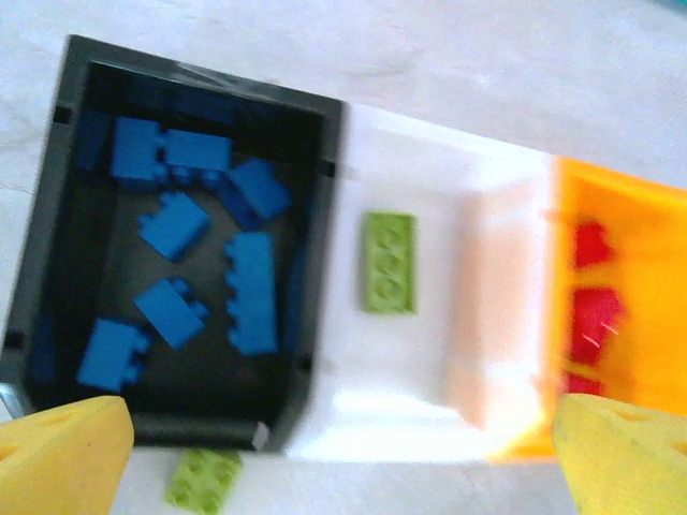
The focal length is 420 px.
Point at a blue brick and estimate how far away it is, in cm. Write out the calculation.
Pixel: (175, 317)
Edges: (154, 286), (194, 335)
Size in pixels = √((194 - 154)² + (335 - 286)²) = 63 px
Real size ≈ 3.2 cm
Distance from the camera = focal length × real size / size in pixels = 420 × 3.2 / 63 = 21.3 cm
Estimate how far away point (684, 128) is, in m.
0.37
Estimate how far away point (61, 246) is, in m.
0.17
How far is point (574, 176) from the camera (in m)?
0.23
